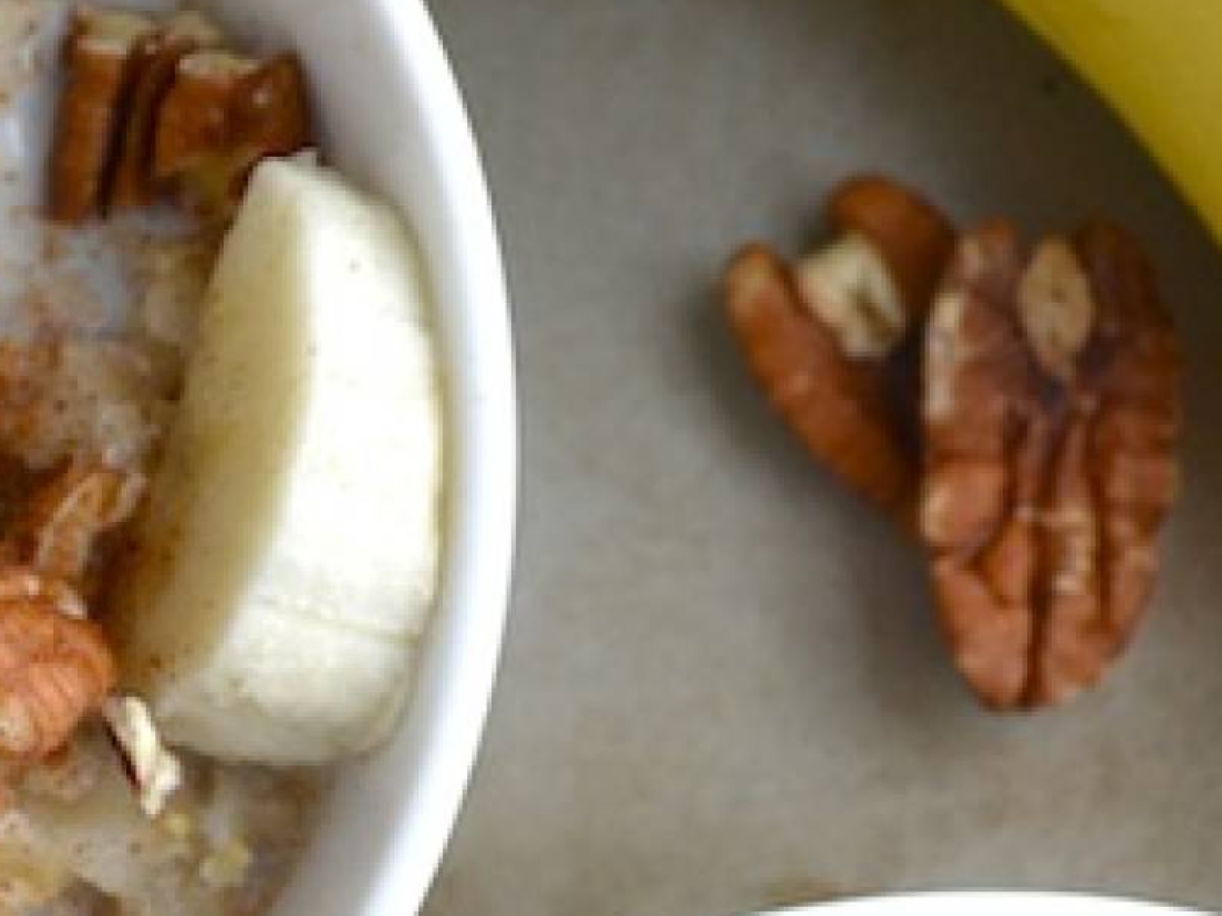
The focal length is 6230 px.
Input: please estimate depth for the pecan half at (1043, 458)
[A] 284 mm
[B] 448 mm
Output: [B] 448 mm
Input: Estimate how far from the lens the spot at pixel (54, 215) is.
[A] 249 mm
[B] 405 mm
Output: [B] 405 mm
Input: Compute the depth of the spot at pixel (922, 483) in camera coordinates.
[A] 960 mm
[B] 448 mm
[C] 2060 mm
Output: [B] 448 mm
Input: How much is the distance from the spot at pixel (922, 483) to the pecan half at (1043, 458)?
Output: 9 mm.
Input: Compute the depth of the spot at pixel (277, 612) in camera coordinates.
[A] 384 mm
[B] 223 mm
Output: [A] 384 mm
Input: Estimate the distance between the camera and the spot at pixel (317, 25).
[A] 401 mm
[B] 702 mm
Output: [A] 401 mm
